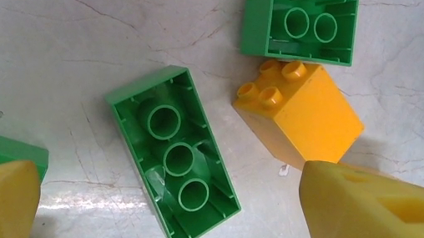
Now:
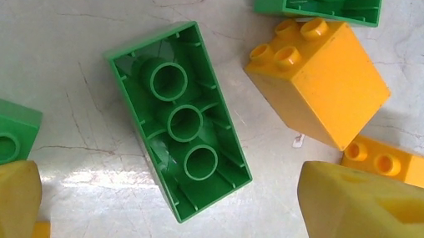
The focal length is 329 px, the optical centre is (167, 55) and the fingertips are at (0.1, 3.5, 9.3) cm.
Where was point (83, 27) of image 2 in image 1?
[86, 71]
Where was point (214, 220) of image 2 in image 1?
out of view
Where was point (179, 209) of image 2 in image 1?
out of view
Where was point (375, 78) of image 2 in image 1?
[349, 114]
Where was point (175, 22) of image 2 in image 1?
[169, 66]
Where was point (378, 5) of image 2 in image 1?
[351, 46]
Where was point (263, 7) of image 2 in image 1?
[248, 49]
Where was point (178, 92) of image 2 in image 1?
[172, 131]
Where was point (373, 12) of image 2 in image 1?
[347, 53]
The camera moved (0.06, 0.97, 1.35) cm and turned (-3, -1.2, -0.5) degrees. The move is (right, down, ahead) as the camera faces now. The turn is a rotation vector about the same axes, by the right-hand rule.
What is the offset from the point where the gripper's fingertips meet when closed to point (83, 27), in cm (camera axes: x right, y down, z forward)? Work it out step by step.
Match in image 1: (86, 71)
Lens distortion: small
With the camera's turn undone = (86, 71) rotated by (3, 1.2, 0.5) degrees = (93, 53)
Disparity in y = 53 - 27 = 26 px
Pixels from centre = 53 - 55 = -2 px
Depth = (focal length * move down - pixels from centre * move ahead) / disparity = (329 * 0.97 - (-2) * 1.35) / 26 = (319.13 - (-2.7)) / 26 = 321.83 / 26 = 12.4 cm
Right of the camera = (x - centre x) * depth / focal length = (83 - 167) * 12.4 / 329 = -3.2 cm
Down from the camera = (y - centre y) * depth / focal length = (27 - 55) * 12.4 / 329 = -1.1 cm
From the fingertips = (right, down, depth) - fingertips = (-3.2, -1.1, 12.4) - (0.1, 3.5, 9.3) = (-3.3, -4.6, 3.1) cm
Between the fingers? no
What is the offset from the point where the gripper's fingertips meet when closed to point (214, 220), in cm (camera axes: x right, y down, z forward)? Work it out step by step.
Match in image 1: out of view, so can't triangulate
Depth ≈ 14.5 cm
Right of the camera = (x - centre x) * depth / focal length = (214 - 167) * 14.5 / 329 = 2.1 cm
Down from the camera = (y - centre y) * depth / focal length = (220 - 55) * 14.5 / 329 = 7.3 cm
From the fingertips = (right, down, depth) - fingertips = (2.1, 7.3, 14.5) - (0.1, 3.5, 9.3) = (2.0, 3.8, 5.2) cm
Between the fingers? no
